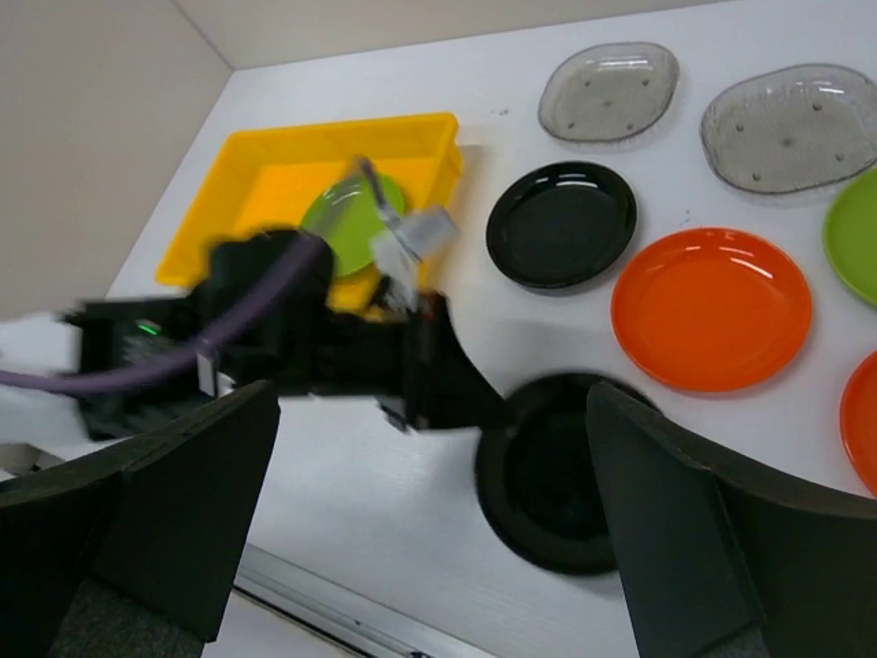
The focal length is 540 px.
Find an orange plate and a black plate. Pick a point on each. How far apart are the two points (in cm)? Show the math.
Orange plate: at (710, 305), depth ≈ 45.5 cm
Black plate: at (562, 225), depth ≈ 54.4 cm
Gap in the image plane ≈ 13.7 cm
Depth gap = 54.4 − 45.5 = 8.9 cm
Distance = √(gap in the image plane² + depth gap²) = √(13.7² + 8.9²) = 16.3 cm
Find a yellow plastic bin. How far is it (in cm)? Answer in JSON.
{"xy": [266, 177], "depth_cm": 77.9}
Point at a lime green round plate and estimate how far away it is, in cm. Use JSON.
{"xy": [851, 222], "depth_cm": 43.4}
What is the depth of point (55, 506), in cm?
6.7
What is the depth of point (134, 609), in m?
0.083
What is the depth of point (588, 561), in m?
0.381
